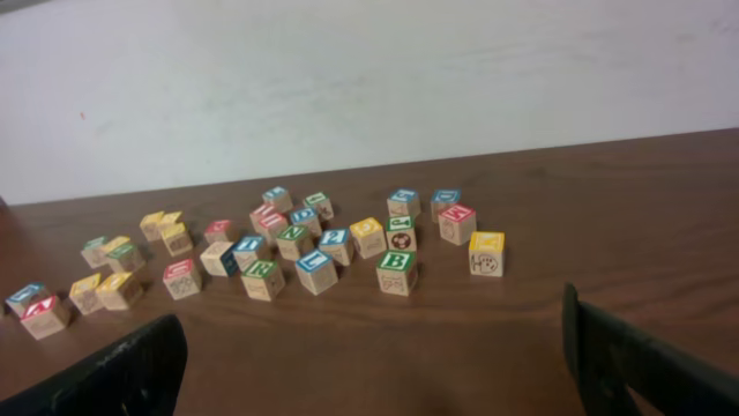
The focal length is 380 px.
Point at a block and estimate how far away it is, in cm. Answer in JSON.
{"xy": [486, 242], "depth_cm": 35.7}
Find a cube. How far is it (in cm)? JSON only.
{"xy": [396, 265], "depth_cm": 35.4}
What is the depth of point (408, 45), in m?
0.542
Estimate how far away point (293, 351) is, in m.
0.326
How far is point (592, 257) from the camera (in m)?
0.354
